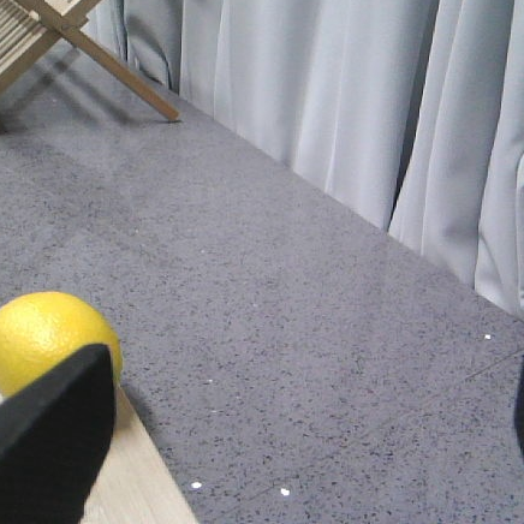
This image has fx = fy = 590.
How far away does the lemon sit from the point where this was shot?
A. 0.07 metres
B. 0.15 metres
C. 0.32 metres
C. 0.32 metres

